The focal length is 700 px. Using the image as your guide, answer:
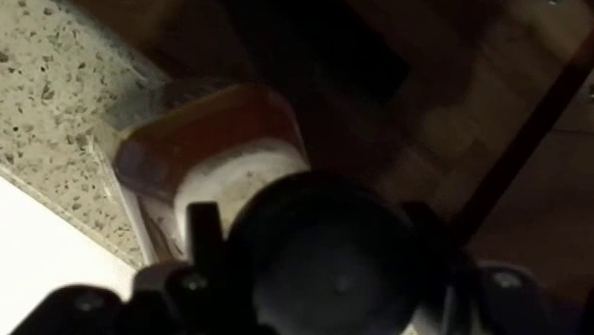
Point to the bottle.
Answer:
(242, 170)

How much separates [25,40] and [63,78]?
0.083ft

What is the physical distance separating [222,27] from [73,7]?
36.16 inches

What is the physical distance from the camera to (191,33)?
1.216m

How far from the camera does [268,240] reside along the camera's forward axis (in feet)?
0.491

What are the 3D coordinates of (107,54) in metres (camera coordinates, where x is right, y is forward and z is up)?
(-0.095, 0.342, 0.057)

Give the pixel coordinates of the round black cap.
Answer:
(335,281)

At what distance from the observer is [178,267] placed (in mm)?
132

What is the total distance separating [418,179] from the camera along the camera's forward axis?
1.422 metres

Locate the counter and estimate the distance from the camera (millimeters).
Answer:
(18, 46), 325 millimeters

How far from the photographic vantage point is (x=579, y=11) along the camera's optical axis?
4.991 ft

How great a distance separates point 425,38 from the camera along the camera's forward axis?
4.580ft

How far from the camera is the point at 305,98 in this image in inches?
51.70

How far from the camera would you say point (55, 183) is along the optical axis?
33.9cm

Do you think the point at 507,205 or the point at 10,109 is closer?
the point at 10,109

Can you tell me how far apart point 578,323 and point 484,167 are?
54.43 inches

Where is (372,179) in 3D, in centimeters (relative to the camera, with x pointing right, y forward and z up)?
(14.0, 138.4, -2.3)

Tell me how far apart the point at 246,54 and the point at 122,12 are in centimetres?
23.2

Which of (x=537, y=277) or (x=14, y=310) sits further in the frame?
(x=537, y=277)

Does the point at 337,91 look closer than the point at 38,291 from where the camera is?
No
